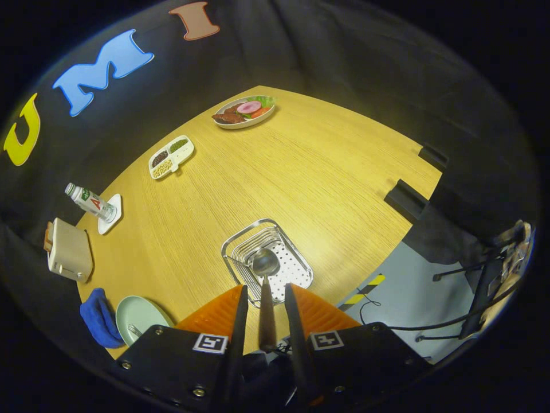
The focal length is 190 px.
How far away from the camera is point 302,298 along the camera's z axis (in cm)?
11.4

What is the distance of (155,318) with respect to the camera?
0.24 m

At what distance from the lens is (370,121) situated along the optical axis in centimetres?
42.6

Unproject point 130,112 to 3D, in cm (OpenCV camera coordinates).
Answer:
(-51.0, -40.1, 44.0)

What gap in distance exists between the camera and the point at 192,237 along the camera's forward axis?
0.34 meters

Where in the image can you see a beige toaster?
[68,250]

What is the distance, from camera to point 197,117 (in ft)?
2.07

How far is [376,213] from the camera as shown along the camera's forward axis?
0.29 m

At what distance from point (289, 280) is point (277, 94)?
702 millimetres

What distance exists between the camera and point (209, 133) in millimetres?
530

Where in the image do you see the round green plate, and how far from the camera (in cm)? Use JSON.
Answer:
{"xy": [138, 314], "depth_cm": 24.8}

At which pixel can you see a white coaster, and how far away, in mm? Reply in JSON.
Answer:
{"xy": [114, 221], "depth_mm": 417}

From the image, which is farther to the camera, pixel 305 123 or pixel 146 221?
pixel 305 123

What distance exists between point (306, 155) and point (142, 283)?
1.607ft

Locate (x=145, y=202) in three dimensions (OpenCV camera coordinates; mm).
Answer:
(-358, -18, 432)

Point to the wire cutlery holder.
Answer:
(290, 268)

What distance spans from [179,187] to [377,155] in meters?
0.47

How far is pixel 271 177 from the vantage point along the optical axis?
0.38 m

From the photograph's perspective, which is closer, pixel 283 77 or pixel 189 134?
pixel 189 134

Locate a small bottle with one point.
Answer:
(91, 202)

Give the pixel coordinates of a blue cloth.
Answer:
[99, 317]

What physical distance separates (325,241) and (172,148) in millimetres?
556

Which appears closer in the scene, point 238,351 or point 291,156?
point 238,351
